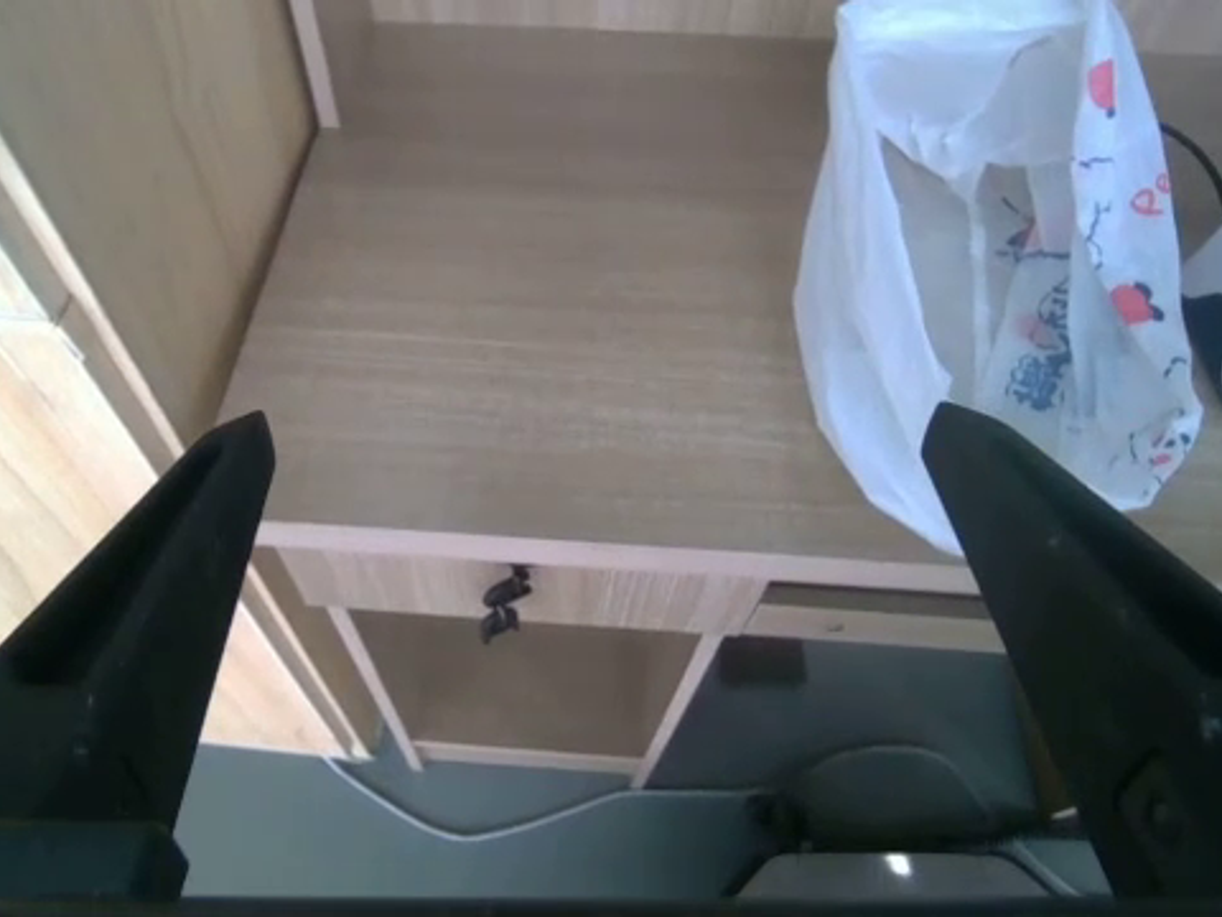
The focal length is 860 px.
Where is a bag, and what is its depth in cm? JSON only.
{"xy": [989, 258], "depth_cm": 53.2}
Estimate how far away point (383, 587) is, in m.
0.530
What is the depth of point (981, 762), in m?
1.057
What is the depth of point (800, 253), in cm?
54.4
